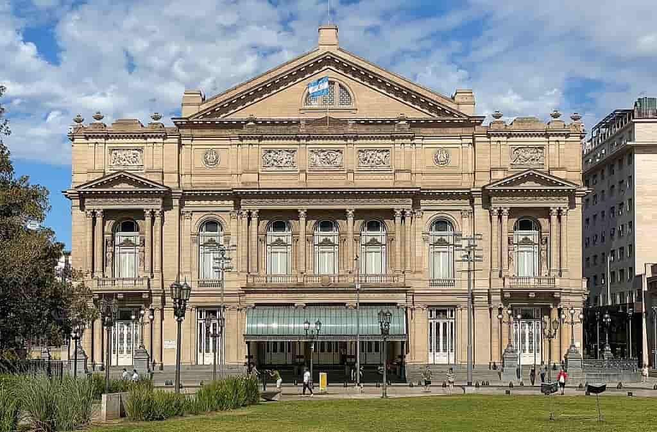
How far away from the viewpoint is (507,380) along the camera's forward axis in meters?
78.3

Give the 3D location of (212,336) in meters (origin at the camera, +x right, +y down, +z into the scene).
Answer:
(-8.27, 8.61, 79.31)

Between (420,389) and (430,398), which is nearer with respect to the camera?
(430,398)

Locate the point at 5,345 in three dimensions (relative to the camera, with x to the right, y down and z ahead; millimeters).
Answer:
(-15935, 6361, 54781)

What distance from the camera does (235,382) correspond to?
4750cm

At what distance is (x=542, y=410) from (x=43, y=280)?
2410 centimetres

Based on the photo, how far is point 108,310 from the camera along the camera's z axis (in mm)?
66812

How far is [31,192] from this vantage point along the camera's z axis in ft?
171

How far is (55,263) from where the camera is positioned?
180 feet

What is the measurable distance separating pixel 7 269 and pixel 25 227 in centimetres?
359

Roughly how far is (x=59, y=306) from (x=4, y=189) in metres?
8.09

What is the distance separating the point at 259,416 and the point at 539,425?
10695 mm

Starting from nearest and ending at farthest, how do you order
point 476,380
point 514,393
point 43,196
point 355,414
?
point 355,414 < point 43,196 < point 514,393 < point 476,380

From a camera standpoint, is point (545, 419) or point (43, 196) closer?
point (545, 419)

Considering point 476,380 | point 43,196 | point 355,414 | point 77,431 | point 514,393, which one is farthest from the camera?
point 476,380

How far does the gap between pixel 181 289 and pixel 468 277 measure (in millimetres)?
30191

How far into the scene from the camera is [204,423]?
38875mm

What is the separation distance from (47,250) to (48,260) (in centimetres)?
72

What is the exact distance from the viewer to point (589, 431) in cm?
3688

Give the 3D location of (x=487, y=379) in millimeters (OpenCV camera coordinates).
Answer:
(11225, 11565, 78500)

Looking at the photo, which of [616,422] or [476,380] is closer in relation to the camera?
[616,422]

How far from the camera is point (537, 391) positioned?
217ft

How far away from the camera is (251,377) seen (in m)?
51.1
